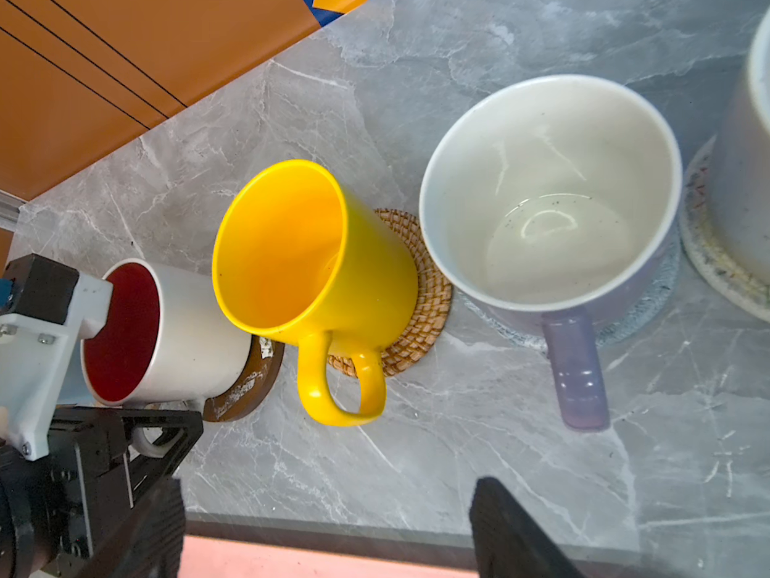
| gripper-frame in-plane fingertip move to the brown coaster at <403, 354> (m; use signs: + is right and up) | [0.04, -0.07] |
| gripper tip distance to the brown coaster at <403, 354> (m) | 0.16 |
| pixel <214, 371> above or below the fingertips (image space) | above |
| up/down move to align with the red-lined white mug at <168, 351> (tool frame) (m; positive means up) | -0.07 |
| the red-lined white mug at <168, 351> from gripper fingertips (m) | 0.18 |
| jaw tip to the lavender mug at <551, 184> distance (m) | 0.19 |
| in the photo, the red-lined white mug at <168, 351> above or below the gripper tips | above |
